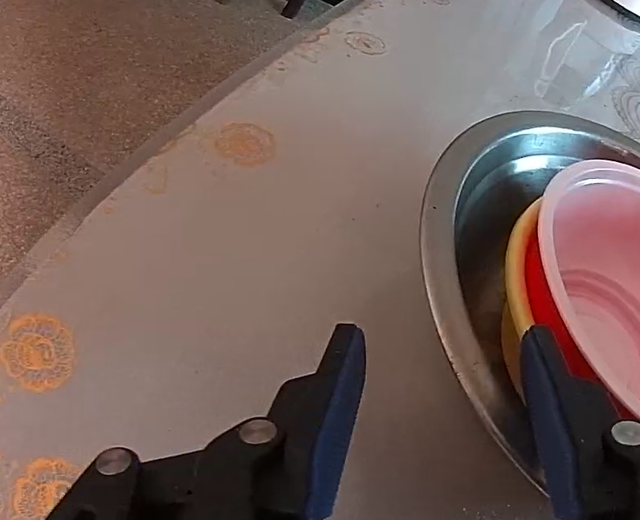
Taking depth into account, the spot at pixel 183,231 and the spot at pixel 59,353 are 6.4 centimeters apart.
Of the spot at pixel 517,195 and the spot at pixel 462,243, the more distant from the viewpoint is the spot at pixel 517,195.
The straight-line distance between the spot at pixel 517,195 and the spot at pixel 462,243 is 4.5 centimeters.
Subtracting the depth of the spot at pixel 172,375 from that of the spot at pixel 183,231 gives 3.1 centimeters.
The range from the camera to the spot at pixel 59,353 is 14.1 centimeters.
